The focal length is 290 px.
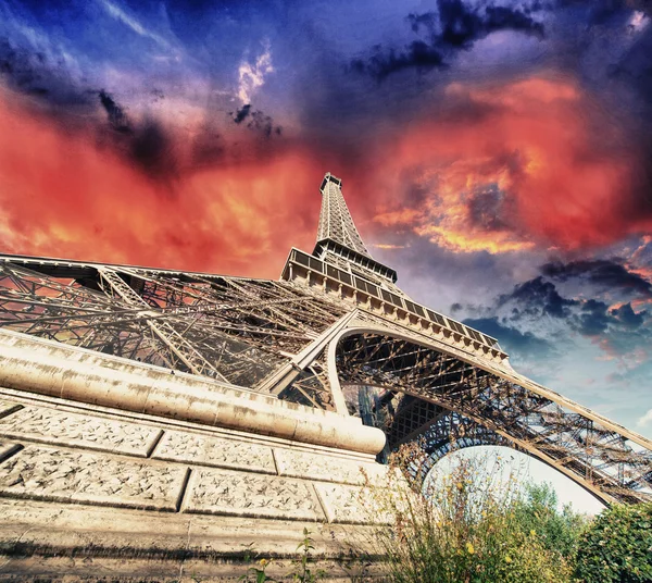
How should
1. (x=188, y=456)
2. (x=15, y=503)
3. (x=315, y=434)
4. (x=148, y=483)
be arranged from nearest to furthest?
(x=15, y=503), (x=148, y=483), (x=188, y=456), (x=315, y=434)

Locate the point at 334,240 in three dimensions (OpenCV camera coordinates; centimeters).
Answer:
(78, -484, 2766)

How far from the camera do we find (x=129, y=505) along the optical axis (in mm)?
1557

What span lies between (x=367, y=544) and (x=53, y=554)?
1.90 m

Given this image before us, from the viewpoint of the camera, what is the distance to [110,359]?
2.52m

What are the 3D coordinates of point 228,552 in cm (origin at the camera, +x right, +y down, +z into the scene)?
(-50, 134, 148)

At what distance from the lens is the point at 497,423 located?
1689cm

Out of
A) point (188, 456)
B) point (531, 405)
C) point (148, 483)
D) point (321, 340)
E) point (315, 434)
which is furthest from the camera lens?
point (531, 405)

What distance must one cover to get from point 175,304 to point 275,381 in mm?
6060

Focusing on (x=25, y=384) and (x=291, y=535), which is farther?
(x=25, y=384)

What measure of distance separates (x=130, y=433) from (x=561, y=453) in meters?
19.1

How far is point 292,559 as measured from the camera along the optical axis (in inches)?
65.7

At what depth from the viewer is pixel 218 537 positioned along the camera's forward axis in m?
1.56

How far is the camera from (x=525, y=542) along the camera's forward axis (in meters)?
4.21

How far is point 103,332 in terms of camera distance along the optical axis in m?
7.54

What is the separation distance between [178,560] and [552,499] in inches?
1313

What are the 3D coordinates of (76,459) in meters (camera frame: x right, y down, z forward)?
(-1.49, 1.00, 1.73)

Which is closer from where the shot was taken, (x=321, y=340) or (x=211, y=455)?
(x=211, y=455)

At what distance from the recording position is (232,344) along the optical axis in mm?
9367

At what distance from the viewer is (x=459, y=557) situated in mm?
2170

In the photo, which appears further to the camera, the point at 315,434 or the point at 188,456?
the point at 315,434

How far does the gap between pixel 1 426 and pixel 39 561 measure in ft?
3.52

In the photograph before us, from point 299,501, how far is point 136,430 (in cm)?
136
